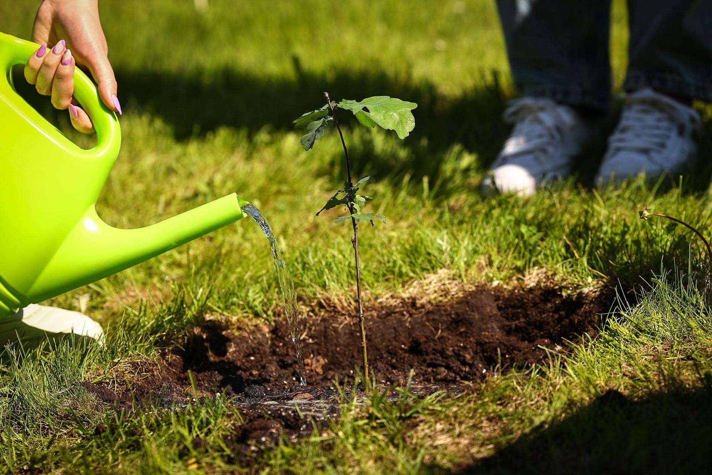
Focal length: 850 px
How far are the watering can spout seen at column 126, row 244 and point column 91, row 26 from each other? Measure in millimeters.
196 millimetres.

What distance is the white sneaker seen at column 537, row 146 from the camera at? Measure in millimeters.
1088 millimetres.

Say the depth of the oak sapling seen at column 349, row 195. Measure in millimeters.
720 millimetres.

